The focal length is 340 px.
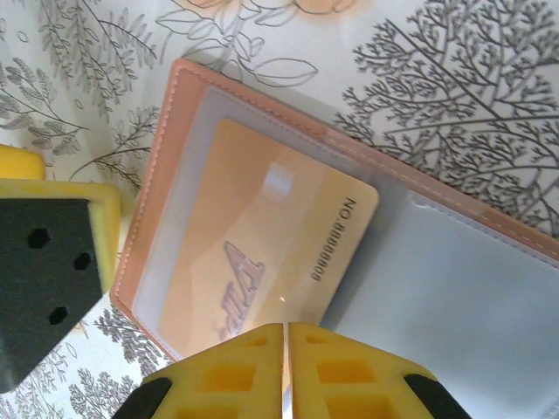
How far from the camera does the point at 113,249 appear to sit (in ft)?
0.403

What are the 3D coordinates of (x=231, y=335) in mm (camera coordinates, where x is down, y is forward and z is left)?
(45, 121, 18)

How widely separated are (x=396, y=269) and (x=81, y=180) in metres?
0.136

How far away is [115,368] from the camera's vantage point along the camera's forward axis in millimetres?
159

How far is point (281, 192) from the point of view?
0.104m

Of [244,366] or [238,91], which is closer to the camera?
[244,366]

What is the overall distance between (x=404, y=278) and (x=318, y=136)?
0.152ft

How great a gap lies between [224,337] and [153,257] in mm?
42

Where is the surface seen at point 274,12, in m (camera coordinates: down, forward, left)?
(-0.058, 0.100, 0.002)

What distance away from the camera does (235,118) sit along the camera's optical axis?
0.359 feet

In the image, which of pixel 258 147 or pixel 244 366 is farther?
pixel 258 147

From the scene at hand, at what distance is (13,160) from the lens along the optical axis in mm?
148

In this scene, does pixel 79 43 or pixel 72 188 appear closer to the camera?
pixel 72 188

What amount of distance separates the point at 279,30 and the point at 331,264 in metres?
0.071

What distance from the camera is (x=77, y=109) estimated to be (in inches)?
5.70

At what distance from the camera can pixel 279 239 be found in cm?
10.7

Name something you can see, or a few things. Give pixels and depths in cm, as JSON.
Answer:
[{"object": "open card holder", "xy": [454, 288], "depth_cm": 8.7}]

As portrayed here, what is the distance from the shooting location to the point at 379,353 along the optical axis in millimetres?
71
